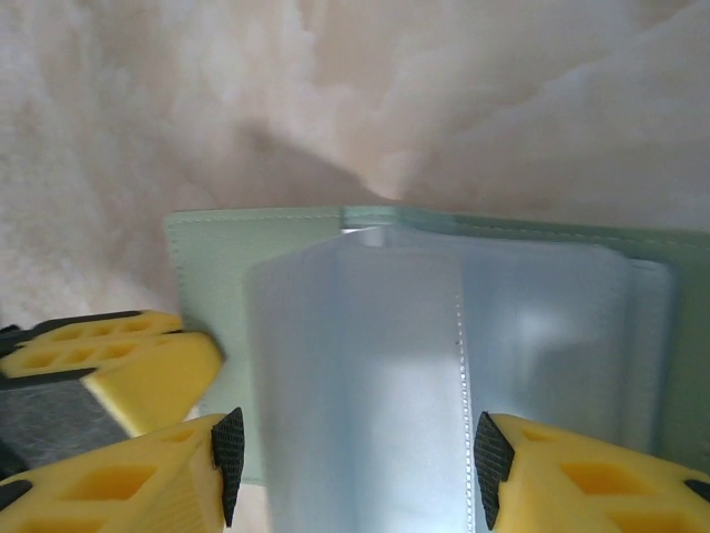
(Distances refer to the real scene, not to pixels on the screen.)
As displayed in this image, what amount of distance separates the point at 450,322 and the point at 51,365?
0.406 ft

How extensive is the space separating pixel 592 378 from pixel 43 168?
14.37 inches

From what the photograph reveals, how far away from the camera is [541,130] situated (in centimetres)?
10.2

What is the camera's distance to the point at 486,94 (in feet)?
0.354

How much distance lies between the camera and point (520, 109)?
0.340 ft

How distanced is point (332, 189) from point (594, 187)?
79 mm

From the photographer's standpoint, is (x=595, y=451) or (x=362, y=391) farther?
(x=362, y=391)

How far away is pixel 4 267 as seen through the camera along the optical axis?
17.49 inches

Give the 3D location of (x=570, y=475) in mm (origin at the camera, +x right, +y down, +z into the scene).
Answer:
(35, 33, 70)

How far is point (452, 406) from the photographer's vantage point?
0.113 meters

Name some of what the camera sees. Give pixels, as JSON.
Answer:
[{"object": "clear sleeve", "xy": [355, 366]}]

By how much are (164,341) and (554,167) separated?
0.129 meters

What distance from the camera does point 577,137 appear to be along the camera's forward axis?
0.098 meters

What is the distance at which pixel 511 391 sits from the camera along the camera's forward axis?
0.106m

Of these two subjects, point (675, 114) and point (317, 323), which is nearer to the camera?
point (675, 114)

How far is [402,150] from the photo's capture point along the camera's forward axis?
0.415 feet

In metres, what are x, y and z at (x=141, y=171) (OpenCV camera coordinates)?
(-0.110, -0.051, 0.224)

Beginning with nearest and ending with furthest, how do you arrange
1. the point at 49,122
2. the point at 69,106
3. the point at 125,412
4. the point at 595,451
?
the point at 595,451 → the point at 125,412 → the point at 69,106 → the point at 49,122
